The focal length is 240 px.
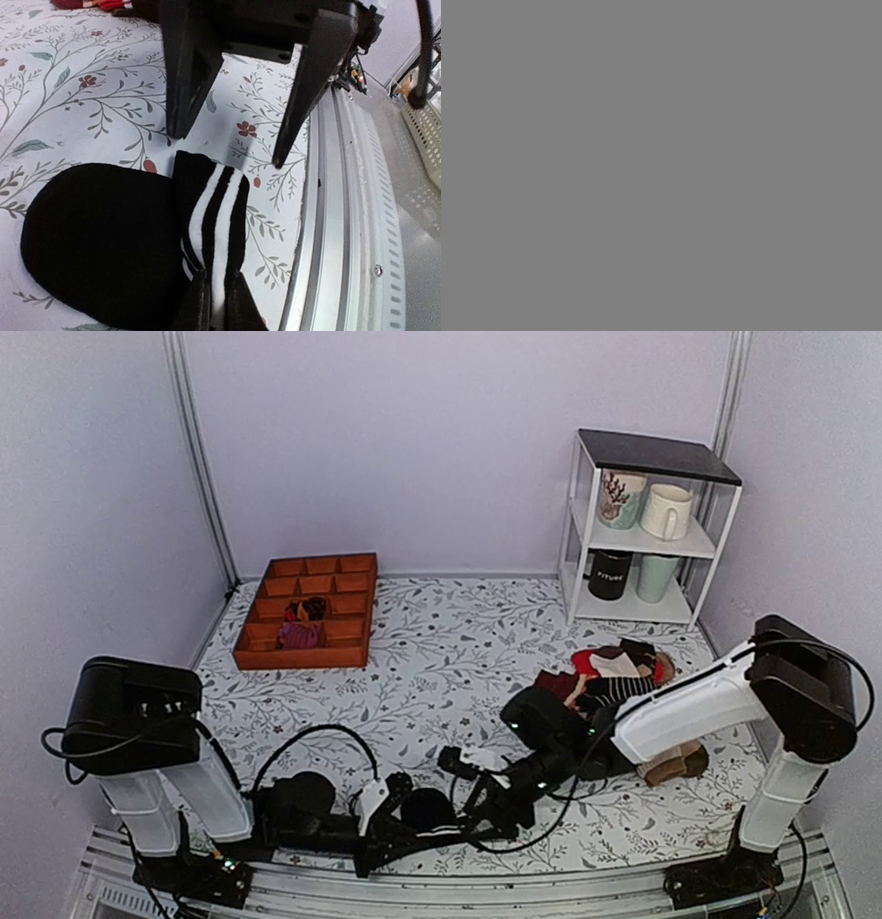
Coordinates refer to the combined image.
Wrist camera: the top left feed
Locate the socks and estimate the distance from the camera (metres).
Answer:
[96, 234], 0.093 metres

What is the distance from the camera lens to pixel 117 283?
84 mm

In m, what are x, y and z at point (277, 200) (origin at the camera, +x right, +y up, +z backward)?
(0.039, -0.025, -0.152)

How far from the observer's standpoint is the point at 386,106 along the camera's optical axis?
0.43m

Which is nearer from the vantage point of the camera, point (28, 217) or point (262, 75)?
point (28, 217)

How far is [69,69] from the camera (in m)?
0.15

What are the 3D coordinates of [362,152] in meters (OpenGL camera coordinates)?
(0.168, 0.011, -0.239)

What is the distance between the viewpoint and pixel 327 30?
85mm

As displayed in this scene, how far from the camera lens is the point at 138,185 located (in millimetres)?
117

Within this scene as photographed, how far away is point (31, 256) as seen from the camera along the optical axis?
0.247ft

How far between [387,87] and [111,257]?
75.9 centimetres

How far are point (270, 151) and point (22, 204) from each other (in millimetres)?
170

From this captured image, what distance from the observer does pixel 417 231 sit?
0.20 metres

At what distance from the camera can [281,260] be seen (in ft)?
0.41

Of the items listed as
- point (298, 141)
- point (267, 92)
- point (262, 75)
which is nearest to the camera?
point (298, 141)

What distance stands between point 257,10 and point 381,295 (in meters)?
0.21

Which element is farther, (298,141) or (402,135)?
(402,135)

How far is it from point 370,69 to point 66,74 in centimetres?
71.3
